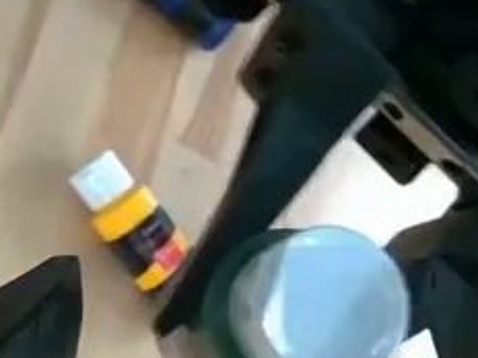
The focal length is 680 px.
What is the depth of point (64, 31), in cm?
37.2
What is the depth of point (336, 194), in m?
0.470
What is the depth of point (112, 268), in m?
0.352
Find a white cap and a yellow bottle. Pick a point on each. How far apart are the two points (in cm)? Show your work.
White cap: pixel (101, 182), depth: about 33.2 cm
Yellow bottle: pixel (134, 225), depth: about 33.2 cm
Offset across the image: about 2.7 cm
Depth offset = 33.2 - 33.2 = 0.0 cm
Total distance = sqrt(offset across the image^2 + depth offset^2) = sqrt(2.7^2 + 0.0^2) = 2.7 cm
